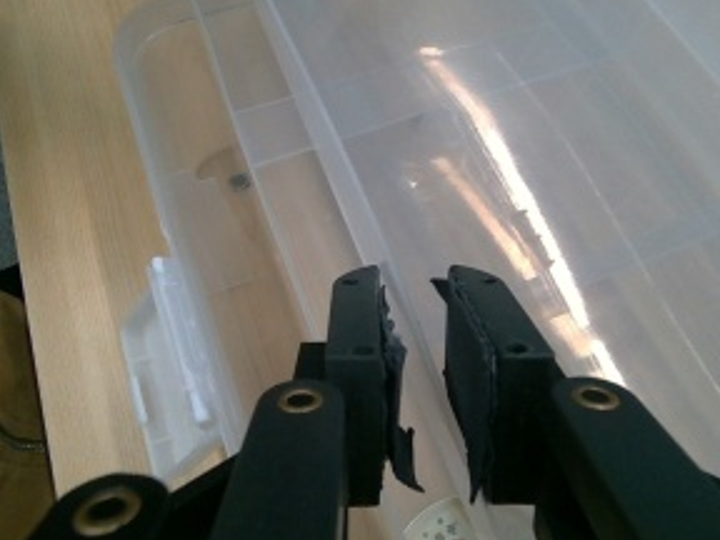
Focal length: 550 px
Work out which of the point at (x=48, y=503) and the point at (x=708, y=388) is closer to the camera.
The point at (x=708, y=388) is closer.
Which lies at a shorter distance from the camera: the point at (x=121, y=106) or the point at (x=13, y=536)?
Going with the point at (x=13, y=536).
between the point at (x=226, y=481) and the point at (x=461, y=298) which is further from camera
The point at (x=461, y=298).
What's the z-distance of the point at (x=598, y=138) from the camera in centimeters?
I'd estimate 24.7 cm.
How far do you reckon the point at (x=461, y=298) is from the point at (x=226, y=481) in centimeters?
I get 4.8 cm.
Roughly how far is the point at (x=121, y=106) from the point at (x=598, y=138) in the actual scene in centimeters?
Roughly 28.9 cm.
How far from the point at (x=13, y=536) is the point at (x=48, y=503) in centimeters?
~1.9 cm
